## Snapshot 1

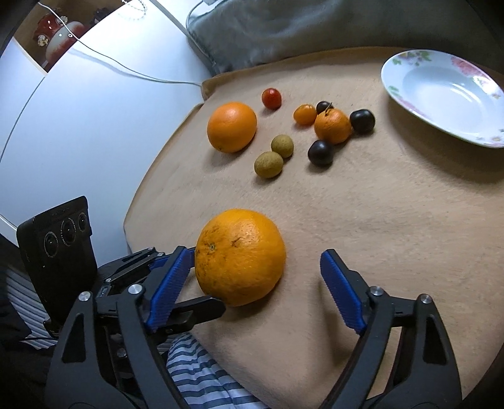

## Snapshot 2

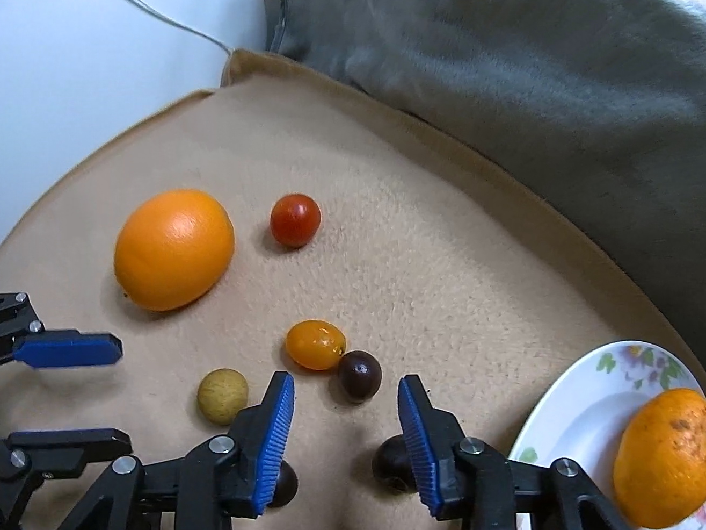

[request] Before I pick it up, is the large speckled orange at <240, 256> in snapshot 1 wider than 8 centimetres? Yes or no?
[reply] no
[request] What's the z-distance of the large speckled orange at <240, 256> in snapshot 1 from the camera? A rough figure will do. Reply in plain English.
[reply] Relative to the camera, the large speckled orange at <240, 256> in snapshot 1 sits at a depth of 11 centimetres.
